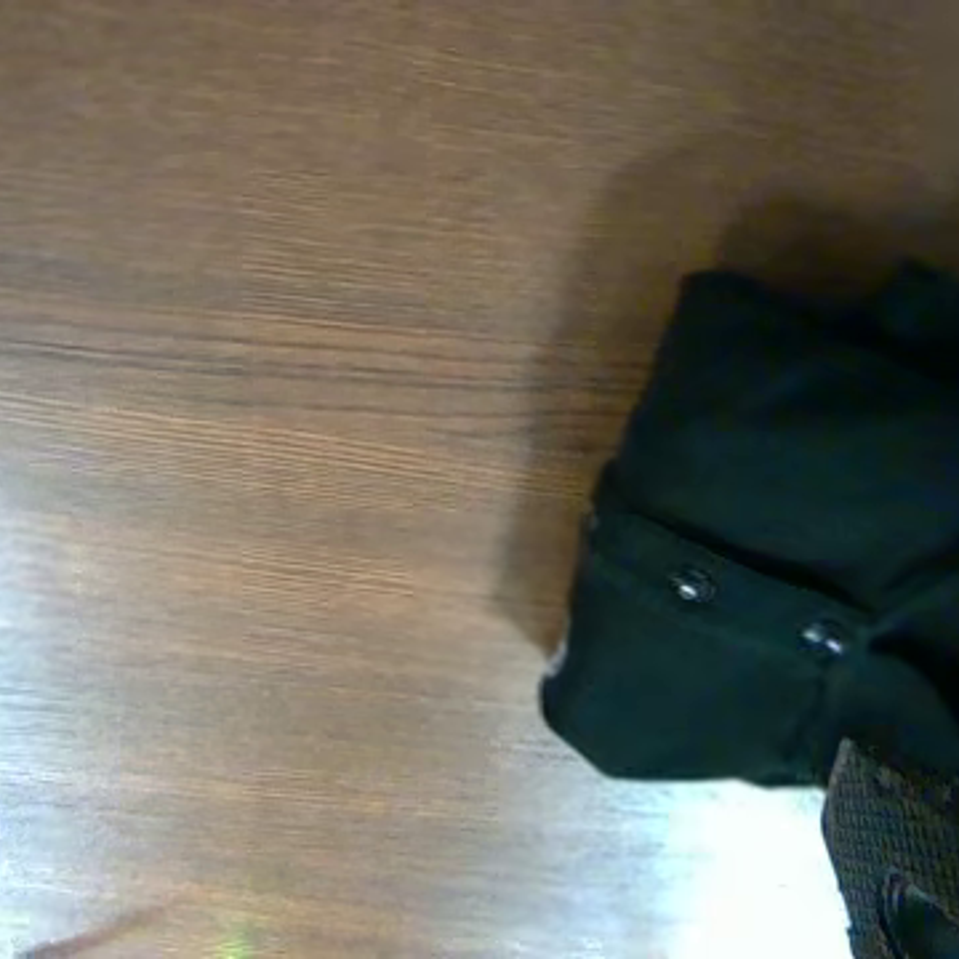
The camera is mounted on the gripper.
Toward the black garment near <925, 558>: must the dark button near <693, 584> shift left or right in the frame?
[A] right
[B] left
[A]
Would the fingertips stop short of being level with the dark button near <693, 584> if the gripper moved 200 millimetres the way it points?
[A] No
[B] Yes
[A]
